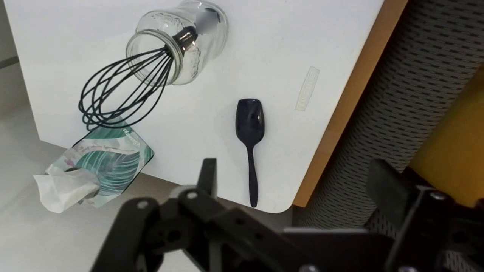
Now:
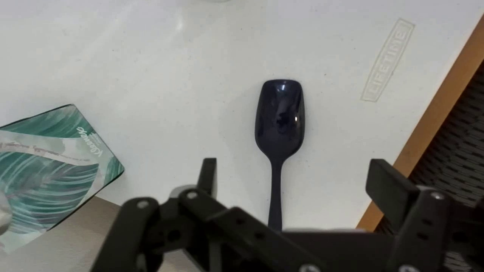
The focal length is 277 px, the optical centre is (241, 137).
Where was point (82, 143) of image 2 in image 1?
[128, 139]
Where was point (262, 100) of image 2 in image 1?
[238, 111]
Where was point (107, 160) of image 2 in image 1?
[144, 148]
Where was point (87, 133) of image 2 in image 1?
[129, 132]
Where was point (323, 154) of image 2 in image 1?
[277, 140]
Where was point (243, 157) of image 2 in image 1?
[230, 143]
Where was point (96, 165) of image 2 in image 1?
[138, 153]
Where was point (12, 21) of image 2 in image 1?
[72, 63]
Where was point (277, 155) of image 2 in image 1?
[249, 142]
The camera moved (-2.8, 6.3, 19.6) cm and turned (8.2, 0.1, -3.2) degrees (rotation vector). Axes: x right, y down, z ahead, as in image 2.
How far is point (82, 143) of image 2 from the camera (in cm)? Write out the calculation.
In image 1: (128, 139)
Lens distortion: small
With the camera's turn undone = (128, 139) rotated by (-8.2, -0.1, 3.2) degrees = (125, 173)
Shift in x = 125 - 82 = 43 px
Pixels from centre = 125 - 241 = -116 px
Depth = (focal length * move right - pixels from centre * move ahead) / shift = (277 * (-2.8) - (-116) * 19.6) / 43 = (-775.6 - (-2273.6)) / 43 = 1498 / 43 = 34.8 cm
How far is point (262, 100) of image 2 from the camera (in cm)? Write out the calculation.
In image 1: (238, 111)
Lens distortion: small
With the camera's turn undone = (238, 111) rotated by (-8.2, -0.1, 3.2) degrees = (238, 151)
Shift in y = 151 - 100 = 51 px
Pixels from centre = 151 - 137 = 14 px
Depth = (focal length * move down - pixels from centre * move ahead) / shift = (277 * 6.3 - 14 * 19.6) / 51 = (1745.1 - 274.4) / 51 = 1470.7 / 51 = 28.8 cm
